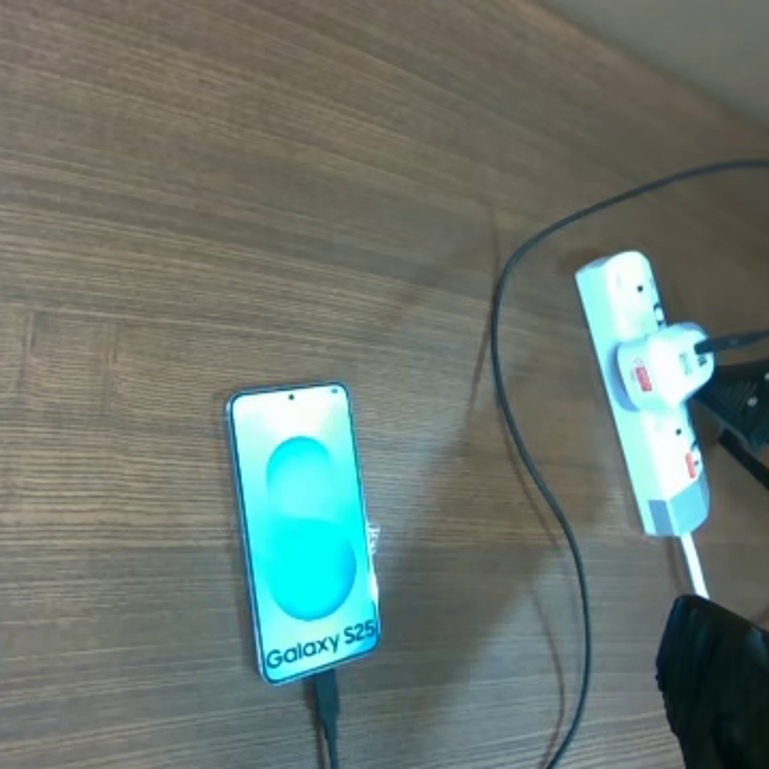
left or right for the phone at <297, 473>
left
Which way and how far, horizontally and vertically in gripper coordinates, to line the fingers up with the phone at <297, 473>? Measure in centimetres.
2 centimetres to the left / 13 centimetres down
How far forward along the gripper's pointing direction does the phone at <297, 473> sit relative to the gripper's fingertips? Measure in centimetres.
23 centimetres
